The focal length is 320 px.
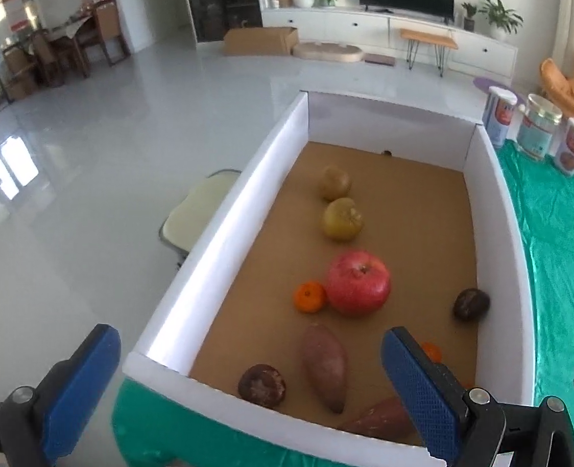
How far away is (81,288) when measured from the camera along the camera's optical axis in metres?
1.02

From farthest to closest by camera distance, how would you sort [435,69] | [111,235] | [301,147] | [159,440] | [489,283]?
[435,69], [111,235], [301,147], [489,283], [159,440]

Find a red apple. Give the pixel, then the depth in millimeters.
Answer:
(359, 284), 293 millimeters

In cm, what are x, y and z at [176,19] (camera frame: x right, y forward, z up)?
(-146.9, 355.1, 307.7)

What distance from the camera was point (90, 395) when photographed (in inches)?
2.68

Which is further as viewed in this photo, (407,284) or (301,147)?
(301,147)

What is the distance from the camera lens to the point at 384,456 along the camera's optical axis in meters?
0.15

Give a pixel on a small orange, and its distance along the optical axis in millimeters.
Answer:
[309, 296], 324 millimeters

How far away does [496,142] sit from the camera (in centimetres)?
53.1

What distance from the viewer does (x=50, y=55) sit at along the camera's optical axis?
264.3 cm

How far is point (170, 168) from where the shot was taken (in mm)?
1476

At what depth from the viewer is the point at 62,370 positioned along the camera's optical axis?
0.207 feet

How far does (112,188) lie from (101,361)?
5.216 ft

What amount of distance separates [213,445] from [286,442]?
0.12 meters

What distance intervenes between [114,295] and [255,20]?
2796mm

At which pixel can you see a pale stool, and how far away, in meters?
[197,211], 0.934 meters

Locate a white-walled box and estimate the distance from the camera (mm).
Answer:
(212, 252), 280 mm

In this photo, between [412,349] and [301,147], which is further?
[301,147]

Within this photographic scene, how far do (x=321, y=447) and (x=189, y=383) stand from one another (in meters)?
0.10

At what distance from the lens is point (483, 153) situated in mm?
381

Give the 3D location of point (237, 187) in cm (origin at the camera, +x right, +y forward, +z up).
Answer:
(-5.2, 32.4, 4.8)
